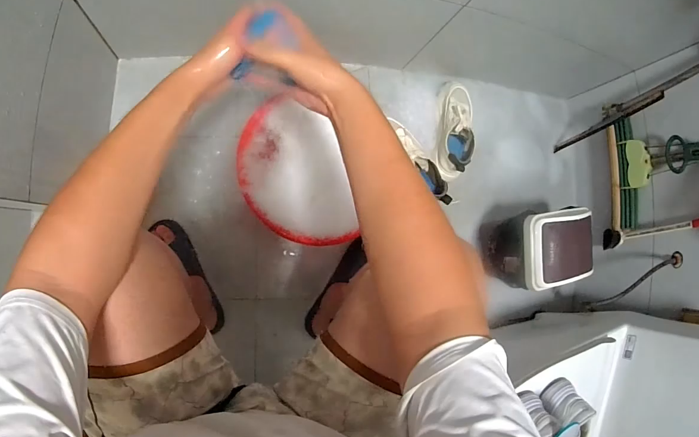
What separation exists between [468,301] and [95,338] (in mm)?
378

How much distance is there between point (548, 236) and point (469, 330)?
1.892 feet

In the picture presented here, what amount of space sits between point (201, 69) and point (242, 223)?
1.800 ft

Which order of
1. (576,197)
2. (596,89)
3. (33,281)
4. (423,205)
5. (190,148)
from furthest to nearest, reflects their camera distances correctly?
(576,197)
(596,89)
(190,148)
(423,205)
(33,281)

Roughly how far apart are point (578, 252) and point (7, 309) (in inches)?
40.09

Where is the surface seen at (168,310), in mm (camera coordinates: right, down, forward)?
(-209, 112, 387)

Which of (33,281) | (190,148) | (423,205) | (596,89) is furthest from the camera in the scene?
(596,89)

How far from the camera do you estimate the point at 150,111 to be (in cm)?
31.7

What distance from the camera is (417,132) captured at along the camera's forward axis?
0.980 metres

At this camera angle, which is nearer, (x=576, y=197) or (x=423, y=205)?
(x=423, y=205)

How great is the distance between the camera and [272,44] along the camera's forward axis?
37.6 centimetres

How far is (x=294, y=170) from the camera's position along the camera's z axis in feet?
2.527

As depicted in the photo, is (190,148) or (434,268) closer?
(434,268)

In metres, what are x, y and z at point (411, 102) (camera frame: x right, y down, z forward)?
(0.178, -0.313, 0.968)

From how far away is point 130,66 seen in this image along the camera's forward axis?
0.780m

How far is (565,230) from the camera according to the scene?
2.530ft

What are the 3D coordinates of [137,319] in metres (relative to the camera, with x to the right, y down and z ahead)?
(-0.223, 0.114, 0.338)

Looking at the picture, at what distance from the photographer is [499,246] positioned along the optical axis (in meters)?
0.902

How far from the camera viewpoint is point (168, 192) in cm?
79.3

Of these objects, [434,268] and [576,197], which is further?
[576,197]

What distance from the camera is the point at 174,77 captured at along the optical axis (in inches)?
13.06

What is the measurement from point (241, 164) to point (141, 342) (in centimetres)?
48.4

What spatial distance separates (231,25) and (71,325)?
0.371 meters
